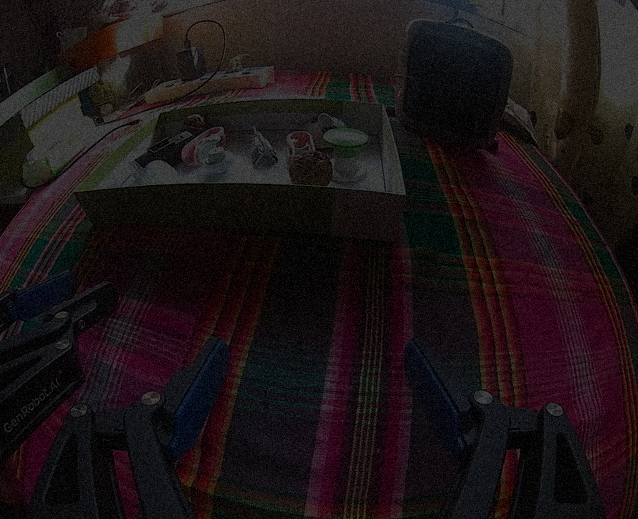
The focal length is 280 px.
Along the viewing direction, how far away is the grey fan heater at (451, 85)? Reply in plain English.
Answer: From the viewpoint of this photo, the grey fan heater at (451, 85) is 20.6 cm away.
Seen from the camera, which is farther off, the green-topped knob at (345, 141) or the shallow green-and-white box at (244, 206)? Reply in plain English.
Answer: Between the green-topped knob at (345, 141) and the shallow green-and-white box at (244, 206), the one lying at greater depth is the green-topped knob.
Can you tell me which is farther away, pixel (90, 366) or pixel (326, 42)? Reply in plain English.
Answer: Between pixel (90, 366) and pixel (326, 42), the more distant from the lens is pixel (326, 42).
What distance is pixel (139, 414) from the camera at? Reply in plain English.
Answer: The depth of pixel (139, 414) is 5.5 cm.
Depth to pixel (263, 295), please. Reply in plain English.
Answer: Relative to the camera, pixel (263, 295) sits at a depth of 13.8 cm.
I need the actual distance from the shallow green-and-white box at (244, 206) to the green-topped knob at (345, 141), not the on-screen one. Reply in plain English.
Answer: The real-world distance between the shallow green-and-white box at (244, 206) and the green-topped knob at (345, 141) is approximately 8.4 cm.
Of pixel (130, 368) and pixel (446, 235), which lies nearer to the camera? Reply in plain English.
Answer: In this photo, of pixel (130, 368) and pixel (446, 235), the one closer to the camera is pixel (130, 368).
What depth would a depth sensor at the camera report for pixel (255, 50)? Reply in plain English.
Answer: Pixel (255, 50) has a depth from the camera of 48.6 cm.
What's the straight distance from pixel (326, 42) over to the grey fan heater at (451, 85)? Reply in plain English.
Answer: Between pixel (326, 42) and the grey fan heater at (451, 85), the distance is 40.6 cm.
